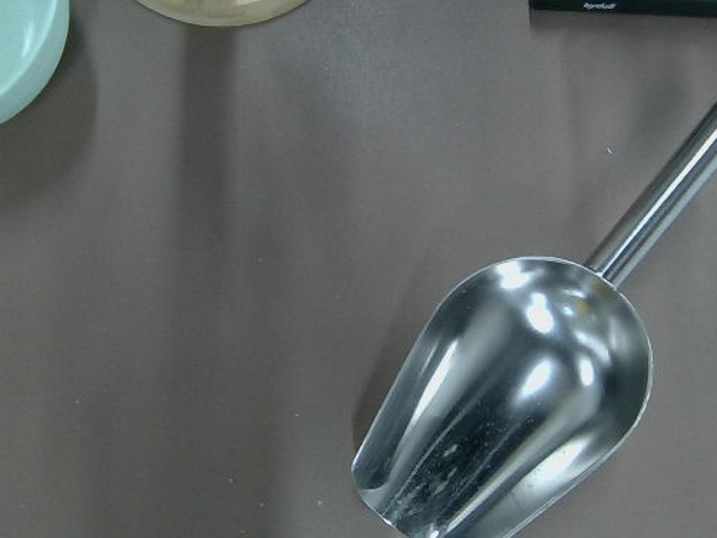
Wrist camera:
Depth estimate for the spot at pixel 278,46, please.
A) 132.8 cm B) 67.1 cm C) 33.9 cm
C) 33.9 cm
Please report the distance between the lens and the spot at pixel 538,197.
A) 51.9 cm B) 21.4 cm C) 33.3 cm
C) 33.3 cm
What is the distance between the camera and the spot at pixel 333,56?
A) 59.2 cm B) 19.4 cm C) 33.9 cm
C) 33.9 cm
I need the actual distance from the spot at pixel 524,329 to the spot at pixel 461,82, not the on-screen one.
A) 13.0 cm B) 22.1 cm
A) 13.0 cm
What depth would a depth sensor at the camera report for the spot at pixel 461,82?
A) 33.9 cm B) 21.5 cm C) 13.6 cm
A) 33.9 cm
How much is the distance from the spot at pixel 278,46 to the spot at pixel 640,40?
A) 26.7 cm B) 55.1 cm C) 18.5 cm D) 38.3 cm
C) 18.5 cm
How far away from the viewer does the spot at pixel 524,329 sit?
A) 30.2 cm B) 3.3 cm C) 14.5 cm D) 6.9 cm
A) 30.2 cm
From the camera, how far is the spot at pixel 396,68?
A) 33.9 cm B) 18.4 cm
A) 33.9 cm
